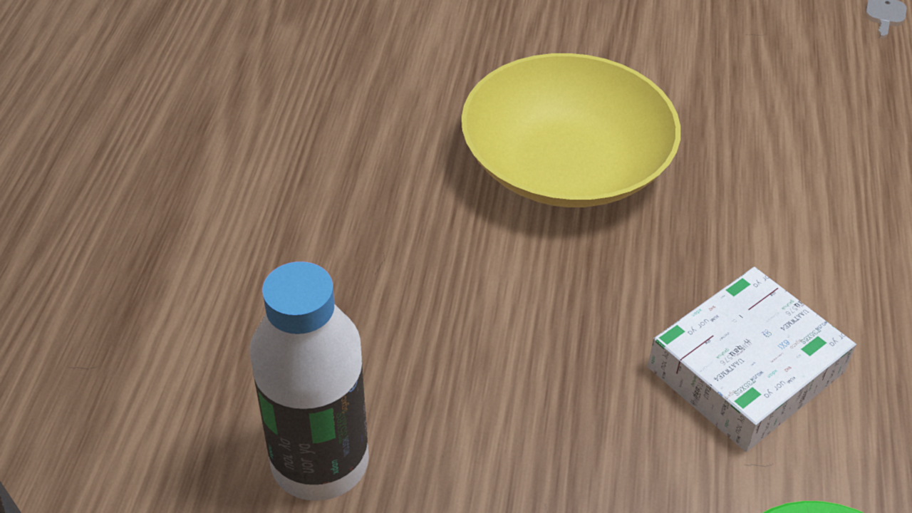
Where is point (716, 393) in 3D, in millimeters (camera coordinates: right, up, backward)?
(133, -70, -616)

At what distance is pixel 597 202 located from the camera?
70.2 centimetres

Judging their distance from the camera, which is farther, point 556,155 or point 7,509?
point 556,155

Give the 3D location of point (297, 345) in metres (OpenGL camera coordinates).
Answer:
(-0.069, -0.038, -0.521)

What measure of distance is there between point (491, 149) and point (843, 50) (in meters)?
0.276

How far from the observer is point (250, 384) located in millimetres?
646

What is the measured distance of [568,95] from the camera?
2.585ft

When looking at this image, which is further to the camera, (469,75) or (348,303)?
(469,75)

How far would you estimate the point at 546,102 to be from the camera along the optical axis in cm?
78.7

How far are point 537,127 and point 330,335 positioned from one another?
0.987 ft

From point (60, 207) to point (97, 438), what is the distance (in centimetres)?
17.5

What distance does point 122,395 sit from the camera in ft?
2.099

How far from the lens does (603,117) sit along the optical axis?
782mm

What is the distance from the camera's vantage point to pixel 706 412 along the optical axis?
63.2 cm

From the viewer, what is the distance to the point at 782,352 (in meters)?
0.632

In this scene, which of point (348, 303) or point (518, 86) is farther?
point (518, 86)

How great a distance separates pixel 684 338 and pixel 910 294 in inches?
6.09

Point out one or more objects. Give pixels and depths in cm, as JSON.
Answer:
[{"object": "bowl", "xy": [571, 129], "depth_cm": 78.0}, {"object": "key", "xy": [885, 14], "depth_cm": 86.8}]
